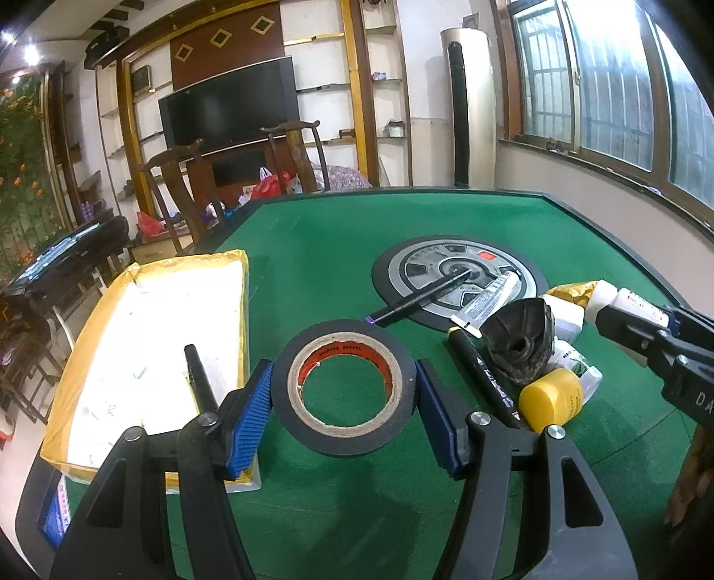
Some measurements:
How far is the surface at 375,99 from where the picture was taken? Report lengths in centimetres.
170 centimetres
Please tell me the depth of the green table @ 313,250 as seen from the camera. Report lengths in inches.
16 inches
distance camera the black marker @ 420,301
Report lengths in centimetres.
26 centimetres
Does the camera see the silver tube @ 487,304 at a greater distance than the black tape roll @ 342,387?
yep
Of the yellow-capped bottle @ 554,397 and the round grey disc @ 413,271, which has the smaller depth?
the yellow-capped bottle
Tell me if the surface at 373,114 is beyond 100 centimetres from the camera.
yep
